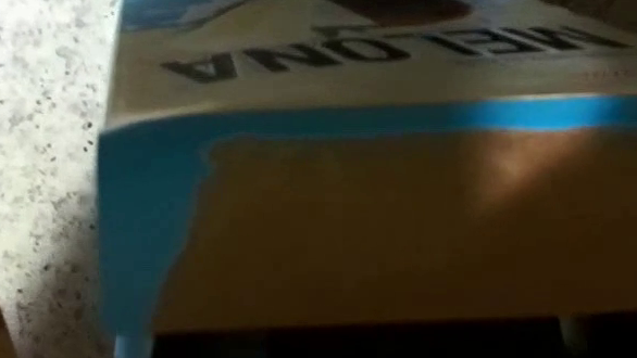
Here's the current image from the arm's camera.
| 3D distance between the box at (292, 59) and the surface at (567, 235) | 0.080 m |
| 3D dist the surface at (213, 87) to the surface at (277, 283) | 0.053 m |
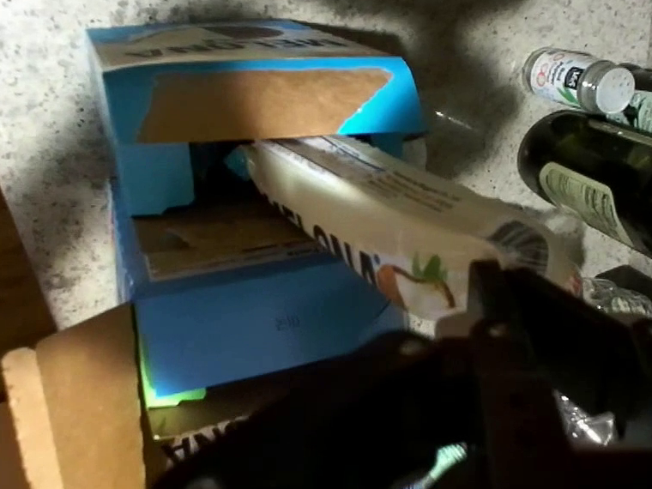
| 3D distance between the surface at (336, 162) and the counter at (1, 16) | 0.303 m |
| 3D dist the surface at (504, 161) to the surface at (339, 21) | 0.226 m |
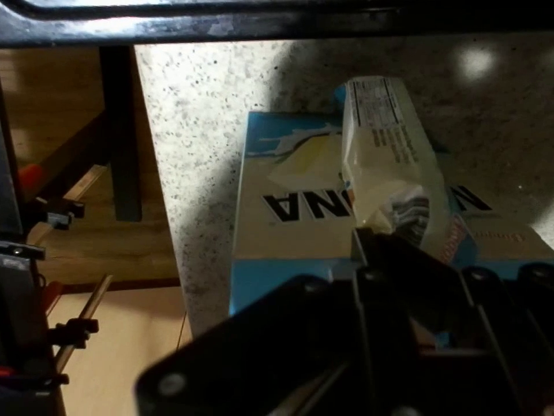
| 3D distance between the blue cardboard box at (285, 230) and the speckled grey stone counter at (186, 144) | 0.204 m |
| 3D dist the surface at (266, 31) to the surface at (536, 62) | 0.226 m |
